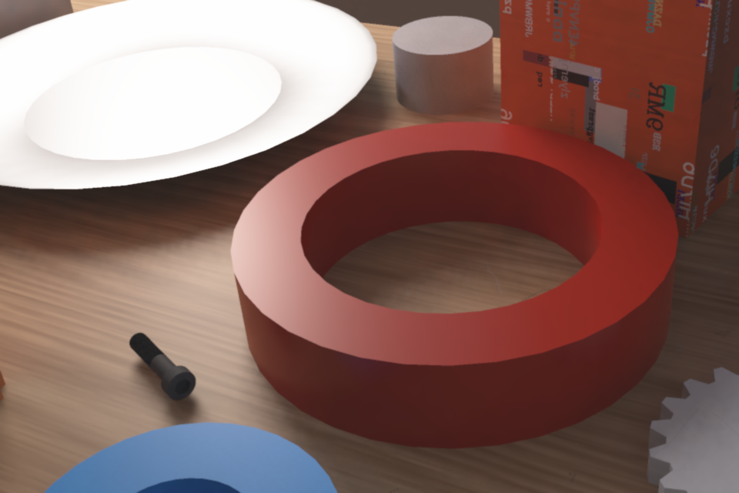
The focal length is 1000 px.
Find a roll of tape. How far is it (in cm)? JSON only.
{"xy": [466, 355], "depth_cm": 21.0}
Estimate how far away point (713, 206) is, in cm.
28.7
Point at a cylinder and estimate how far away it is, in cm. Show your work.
Pixel: (443, 65)
Edge pixels: (394, 67), (493, 63)
Apparent size = sqrt((493 - 394)^2 + (67 - 63)^2) = 99 px
Actual size ≈ 3.5 cm
Distance from the camera = focal length * actual size / apparent size = 1000 * 3.5 / 99 = 35.4 cm
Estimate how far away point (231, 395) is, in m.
0.24
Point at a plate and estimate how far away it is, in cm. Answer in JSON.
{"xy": [170, 87], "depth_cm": 38.9}
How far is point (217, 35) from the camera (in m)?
0.42
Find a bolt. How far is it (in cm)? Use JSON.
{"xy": [164, 367], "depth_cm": 24.3}
